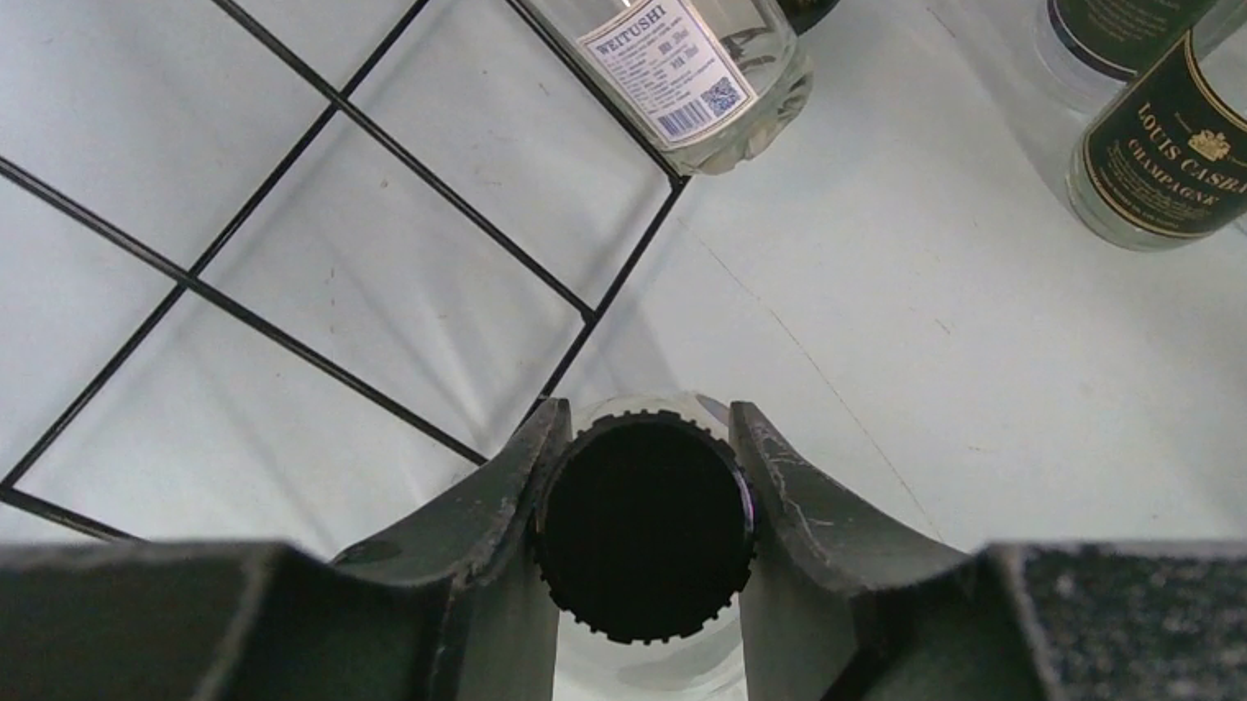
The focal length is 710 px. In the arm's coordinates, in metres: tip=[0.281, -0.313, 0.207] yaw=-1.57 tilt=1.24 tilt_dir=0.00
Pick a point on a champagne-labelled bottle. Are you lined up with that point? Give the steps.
Champagne-labelled bottle: at (1192, 125)
Spot straight below the gripper: (660, 515)
Offset right in the picture ≈ 0.222 m
Offset up in the picture ≈ 0.146 m
Picture right, in the arm's axes = (cos(yaw), sin(yaw)) = (cos(-1.57), sin(-1.57)) = (0.001, -1.000)
Picture up, in the arm's axes = (-sin(yaw), cos(yaw)) = (1.000, 0.001)
Move = offset right * picture right + offset up * picture up = 0.222 * (0.001, -1.000) + 0.146 * (1.000, 0.001) = (0.146, -0.222) m
Goal = tip + move = (0.281, -0.313) + (0.146, -0.222) = (0.427, -0.535) m
Distance to move = sqrt(0.146^2 + (-0.222)^2) = 0.266 m
Lined up (within 0.02 m)? 0.266 >= 0.02, so no
